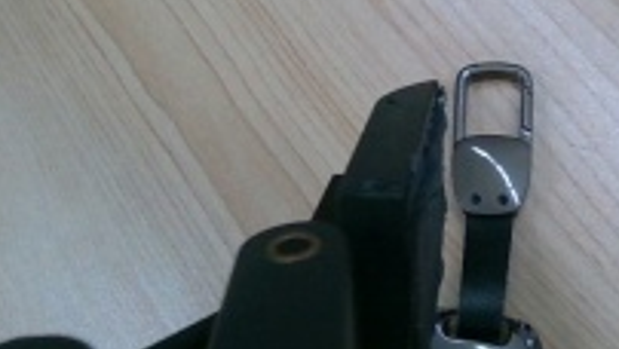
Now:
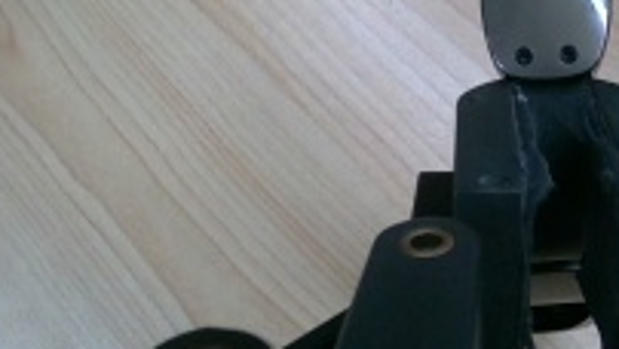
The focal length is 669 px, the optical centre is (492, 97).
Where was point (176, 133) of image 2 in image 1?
[257, 51]
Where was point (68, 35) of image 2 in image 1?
out of view
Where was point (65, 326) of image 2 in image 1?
[129, 253]
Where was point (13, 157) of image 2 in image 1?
[87, 65]
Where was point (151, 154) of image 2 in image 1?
[229, 73]
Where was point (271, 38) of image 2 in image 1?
out of view
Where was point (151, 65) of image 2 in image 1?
out of view
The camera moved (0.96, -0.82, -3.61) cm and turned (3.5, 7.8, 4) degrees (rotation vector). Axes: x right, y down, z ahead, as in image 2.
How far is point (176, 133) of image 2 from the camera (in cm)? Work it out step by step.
Same point in image 1: (257, 51)
Lens distortion: small
Without the rotation = (257, 51) rotated by (-3.5, -7.8, -4) degrees = (148, 111)
Shift in x = 148 − 176 = -28 px
Pixels from centre = 148 − 492 = -344 px
Depth = (focal length × move right − pixels from centre × move ahead) / shift = (669 × 0.96 − (-344) × (-3.61)) / (-28) = (642.24 − 1241.84) / (-28) = -599.6 / (-28) = 21.4 cm
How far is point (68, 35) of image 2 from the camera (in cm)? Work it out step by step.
Same point in image 1: out of view, so can't triangulate
Depth ≈ 23.1 cm
